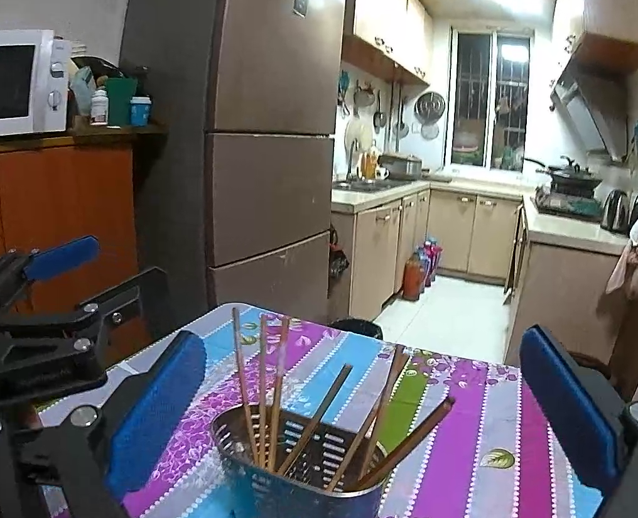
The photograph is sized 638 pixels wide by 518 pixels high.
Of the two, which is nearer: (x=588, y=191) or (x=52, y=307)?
(x=52, y=307)

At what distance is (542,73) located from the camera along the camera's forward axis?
2.71m

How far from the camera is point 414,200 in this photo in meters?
2.65

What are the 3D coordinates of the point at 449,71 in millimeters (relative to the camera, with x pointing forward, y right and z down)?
(3084, 1167, -1708)

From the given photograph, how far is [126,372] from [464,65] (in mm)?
3581

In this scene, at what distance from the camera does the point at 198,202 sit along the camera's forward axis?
0.97m

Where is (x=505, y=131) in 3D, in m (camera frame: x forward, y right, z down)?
(3.090, 1.688, -1.155)

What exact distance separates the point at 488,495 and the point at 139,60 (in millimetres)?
1398

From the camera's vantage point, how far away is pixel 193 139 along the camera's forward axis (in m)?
0.93

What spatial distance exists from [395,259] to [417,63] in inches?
63.06

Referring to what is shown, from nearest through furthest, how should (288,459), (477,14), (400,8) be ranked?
(288,459)
(400,8)
(477,14)

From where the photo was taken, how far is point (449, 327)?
7.592 ft

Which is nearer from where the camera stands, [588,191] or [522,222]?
[588,191]

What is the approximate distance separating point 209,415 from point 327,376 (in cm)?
20.2

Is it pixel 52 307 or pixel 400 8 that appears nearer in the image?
pixel 52 307

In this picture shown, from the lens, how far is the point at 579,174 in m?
1.77

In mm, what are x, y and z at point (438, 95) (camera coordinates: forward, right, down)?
(3148, 1064, -1475)

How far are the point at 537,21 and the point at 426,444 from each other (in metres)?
3.48

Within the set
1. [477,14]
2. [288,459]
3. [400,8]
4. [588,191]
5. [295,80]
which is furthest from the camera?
[477,14]

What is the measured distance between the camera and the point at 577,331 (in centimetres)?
140.4

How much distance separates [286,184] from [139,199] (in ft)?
1.59

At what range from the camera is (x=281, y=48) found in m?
0.98

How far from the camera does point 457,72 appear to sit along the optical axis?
311.3cm
